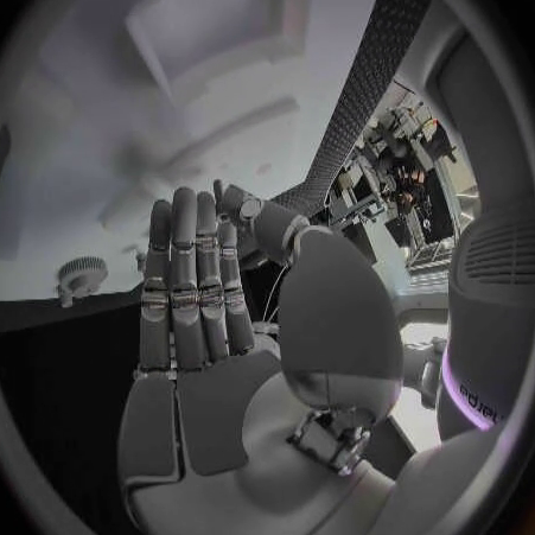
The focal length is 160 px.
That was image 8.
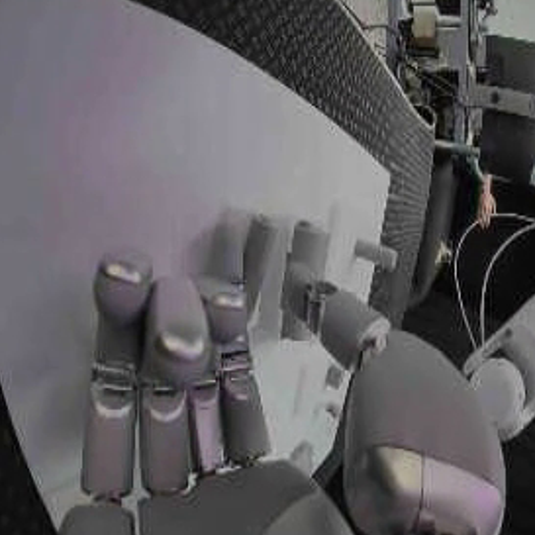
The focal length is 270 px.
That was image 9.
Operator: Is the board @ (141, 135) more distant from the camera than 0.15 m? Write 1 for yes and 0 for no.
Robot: 0
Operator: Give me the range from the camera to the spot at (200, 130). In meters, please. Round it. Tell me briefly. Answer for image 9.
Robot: The depth is 0.12 m.
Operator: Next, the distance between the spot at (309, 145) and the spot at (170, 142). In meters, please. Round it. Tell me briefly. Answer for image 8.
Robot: I get 0.15 m.
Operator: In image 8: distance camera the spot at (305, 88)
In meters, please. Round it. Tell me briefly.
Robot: I'd estimate 0.09 m.
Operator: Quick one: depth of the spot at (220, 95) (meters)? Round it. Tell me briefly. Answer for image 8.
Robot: Somewhere near 0.07 m.
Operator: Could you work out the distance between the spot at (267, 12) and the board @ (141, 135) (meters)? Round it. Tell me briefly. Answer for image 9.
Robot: Roughly 0.10 m in a straight line.
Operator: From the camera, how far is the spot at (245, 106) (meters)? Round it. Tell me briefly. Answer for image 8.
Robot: Close to 0.08 m.
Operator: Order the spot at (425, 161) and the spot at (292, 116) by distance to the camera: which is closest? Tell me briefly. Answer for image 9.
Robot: The spot at (292, 116) is closer to the camera.
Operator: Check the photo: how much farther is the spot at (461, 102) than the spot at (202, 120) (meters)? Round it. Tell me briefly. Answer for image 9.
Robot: Around 0.72 m, I think.
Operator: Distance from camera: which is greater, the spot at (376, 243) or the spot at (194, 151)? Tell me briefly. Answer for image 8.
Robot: That's the spot at (376, 243).
